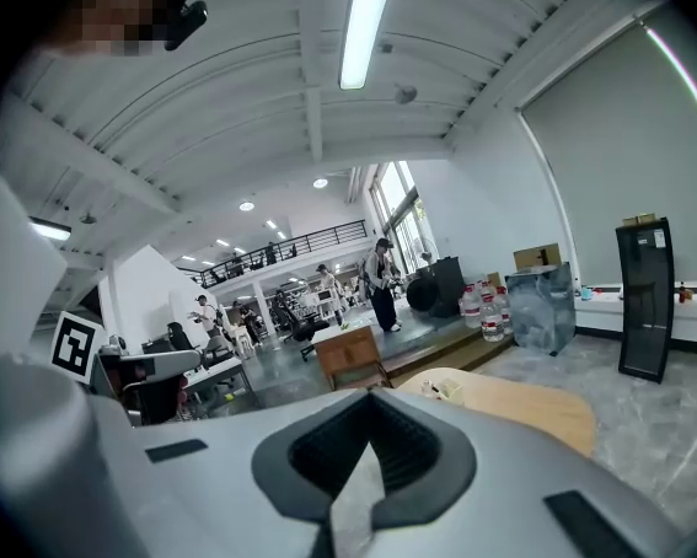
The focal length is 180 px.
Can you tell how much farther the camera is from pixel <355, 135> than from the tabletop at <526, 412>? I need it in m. The camera's distance to pixel <355, 135> is greater than its distance to the tabletop at <526, 412> by 1.62 m.
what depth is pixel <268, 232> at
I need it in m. The depth at pixel <268, 232> is 6.74 m.
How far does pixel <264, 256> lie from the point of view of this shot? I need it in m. The camera is separated from pixel <264, 256> by 6.34 m.
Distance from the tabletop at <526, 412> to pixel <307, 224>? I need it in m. The direct distance between pixel <307, 224> and the tabletop at <526, 412> works out to 7.26 m.
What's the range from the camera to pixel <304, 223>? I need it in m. In camera coordinates, pixel <304, 223> has a depth of 6.84 m.
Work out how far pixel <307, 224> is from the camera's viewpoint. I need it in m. The range from the camera to pixel <307, 224> is 6.85 m.
